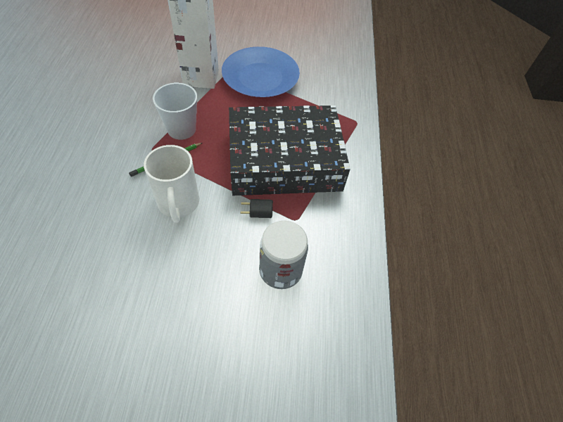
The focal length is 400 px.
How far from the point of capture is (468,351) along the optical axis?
4.621 feet

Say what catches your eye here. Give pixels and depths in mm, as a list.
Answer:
- charger [260,208]: 690 mm
- jar [283,254]: 554 mm
- box [286,150]: 704 mm
- mug [178,188]: 630 mm

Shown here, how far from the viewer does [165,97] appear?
0.768 meters

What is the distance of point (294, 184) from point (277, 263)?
0.638 ft

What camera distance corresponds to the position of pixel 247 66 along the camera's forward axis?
3.026 feet

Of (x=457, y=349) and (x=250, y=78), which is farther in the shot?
(x=457, y=349)

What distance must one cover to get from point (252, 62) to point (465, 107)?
1.582 metres

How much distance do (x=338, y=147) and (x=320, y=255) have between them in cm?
19.7

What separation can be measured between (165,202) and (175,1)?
0.367 m

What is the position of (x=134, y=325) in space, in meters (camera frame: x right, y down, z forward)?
(-0.216, 0.168, 0.590)

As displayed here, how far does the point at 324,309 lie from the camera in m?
0.620

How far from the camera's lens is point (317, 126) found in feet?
2.434

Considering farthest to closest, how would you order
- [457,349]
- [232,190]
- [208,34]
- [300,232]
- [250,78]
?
[457,349] → [250,78] → [208,34] → [232,190] → [300,232]

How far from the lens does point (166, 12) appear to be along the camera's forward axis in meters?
1.029

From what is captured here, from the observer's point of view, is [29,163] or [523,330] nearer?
[29,163]

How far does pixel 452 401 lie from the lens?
4.316ft

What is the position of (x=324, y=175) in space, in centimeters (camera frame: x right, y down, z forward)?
(7.4, -6.2, 69.9)

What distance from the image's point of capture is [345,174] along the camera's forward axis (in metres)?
0.703
